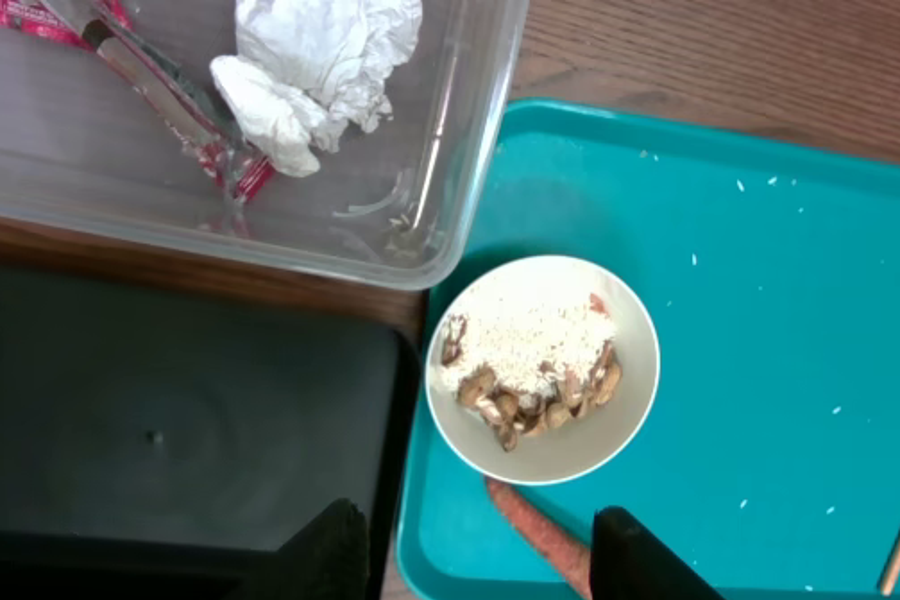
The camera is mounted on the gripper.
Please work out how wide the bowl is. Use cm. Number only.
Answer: 12.1
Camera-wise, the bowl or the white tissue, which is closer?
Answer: white tissue
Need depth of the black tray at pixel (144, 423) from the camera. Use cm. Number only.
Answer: 31.0
